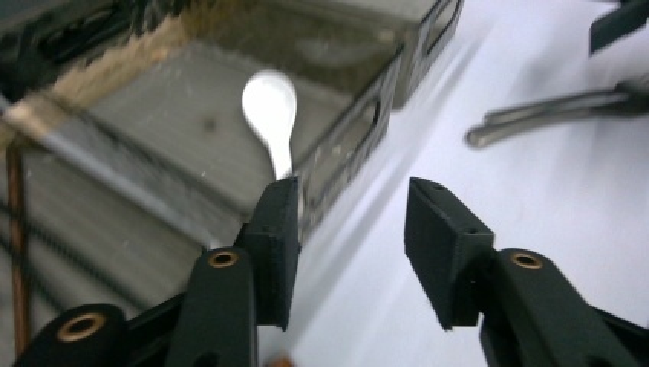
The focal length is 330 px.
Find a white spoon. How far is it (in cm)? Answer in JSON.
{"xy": [268, 98], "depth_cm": 26.7}
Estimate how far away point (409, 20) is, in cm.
22.9
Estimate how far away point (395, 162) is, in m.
0.249
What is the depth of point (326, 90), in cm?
29.3
